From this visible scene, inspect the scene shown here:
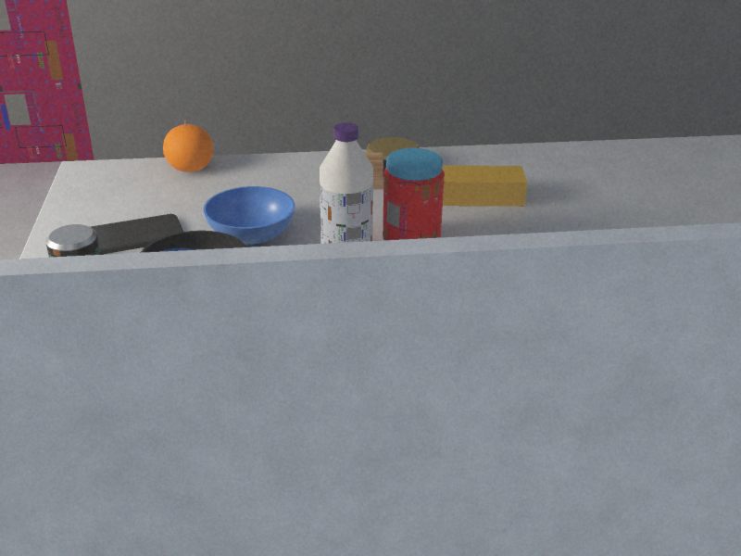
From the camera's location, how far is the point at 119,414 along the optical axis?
0.616m

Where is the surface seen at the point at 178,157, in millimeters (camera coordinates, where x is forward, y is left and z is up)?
(1334, 294, 185)

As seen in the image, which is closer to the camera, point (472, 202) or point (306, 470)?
point (306, 470)

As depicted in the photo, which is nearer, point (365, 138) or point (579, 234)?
point (579, 234)

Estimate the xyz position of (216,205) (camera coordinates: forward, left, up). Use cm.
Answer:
(121.5, 21.5, 10.1)

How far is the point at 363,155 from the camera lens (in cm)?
108.0

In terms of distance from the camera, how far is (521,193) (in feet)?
4.181

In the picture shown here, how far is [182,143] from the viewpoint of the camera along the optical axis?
4.358ft

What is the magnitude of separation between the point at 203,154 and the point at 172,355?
0.796 metres

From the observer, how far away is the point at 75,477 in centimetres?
64.3

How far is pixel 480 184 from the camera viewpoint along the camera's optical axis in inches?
49.89

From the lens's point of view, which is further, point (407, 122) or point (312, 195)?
point (407, 122)

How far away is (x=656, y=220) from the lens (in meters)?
1.254

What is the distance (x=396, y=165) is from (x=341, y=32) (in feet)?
2.016

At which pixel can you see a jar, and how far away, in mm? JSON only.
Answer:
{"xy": [412, 195], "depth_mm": 1118}

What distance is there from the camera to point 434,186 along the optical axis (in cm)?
112.2

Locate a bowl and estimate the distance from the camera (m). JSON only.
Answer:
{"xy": [250, 213], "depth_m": 1.239}

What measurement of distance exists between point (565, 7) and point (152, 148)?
842 mm

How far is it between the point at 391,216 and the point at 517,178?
0.234 meters
